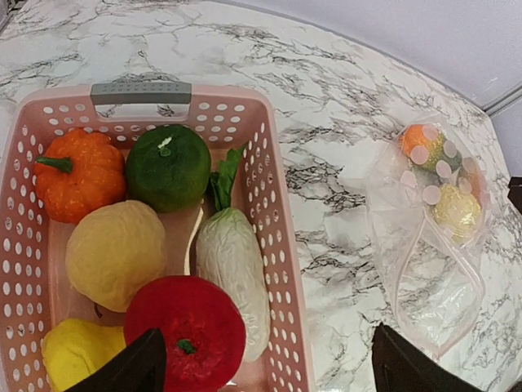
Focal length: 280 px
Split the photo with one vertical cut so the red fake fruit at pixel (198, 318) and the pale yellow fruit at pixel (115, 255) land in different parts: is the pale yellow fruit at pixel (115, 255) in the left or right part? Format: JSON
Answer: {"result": "left"}
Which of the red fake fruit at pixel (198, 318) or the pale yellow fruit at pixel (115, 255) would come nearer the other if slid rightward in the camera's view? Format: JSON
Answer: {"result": "the pale yellow fruit"}
